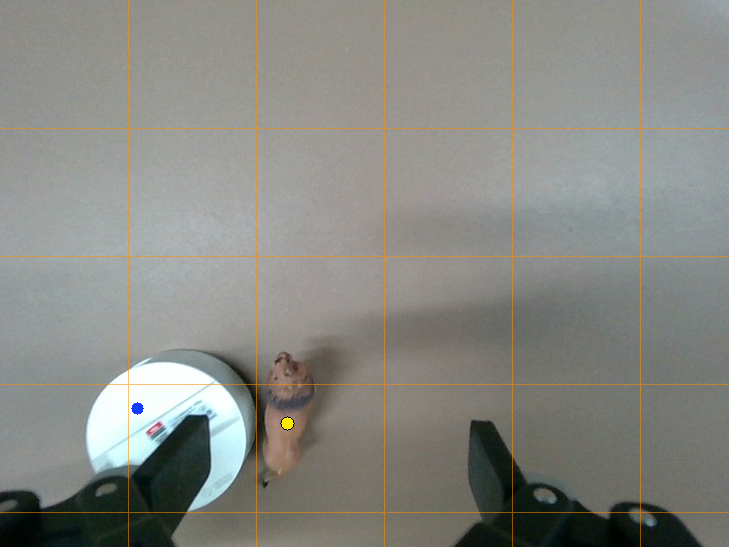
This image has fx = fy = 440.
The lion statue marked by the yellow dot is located 147 millimeters from the end effector's fingertips.
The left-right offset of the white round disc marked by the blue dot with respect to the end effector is 159 millimeters to the left.
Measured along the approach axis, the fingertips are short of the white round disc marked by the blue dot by 152 millimeters.
